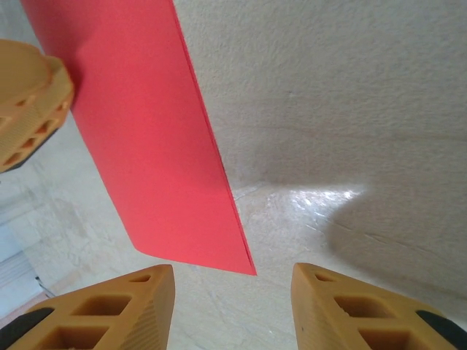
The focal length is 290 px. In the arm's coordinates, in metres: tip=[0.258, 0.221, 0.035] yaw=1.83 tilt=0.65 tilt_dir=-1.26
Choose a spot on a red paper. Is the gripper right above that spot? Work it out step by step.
Red paper: at (140, 113)
Spot straight below the gripper: (273, 235)
Error right in the image ≈ -0.069 m
Error up in the image ≈ 0.037 m
Image right, in the arm's axes = (cos(yaw), sin(yaw)) = (cos(1.83), sin(1.83)) = (-0.256, 0.967)
Image up, in the arm's axes = (-sin(yaw), cos(yaw)) = (-0.967, -0.256)
Move = error right × image right + error up × image up = -0.069 × (-0.256, 0.967) + 0.037 × (-0.967, -0.256) = (-0.018, -0.076) m
Goal = tip + move = (0.258, 0.221) + (-0.018, -0.076) = (0.240, 0.145) m
Distance to move = √((-0.018)² + (-0.076)²) = 0.078 m
Lined up (within 0.02 m)? 0.078 ≥ 0.02, so no
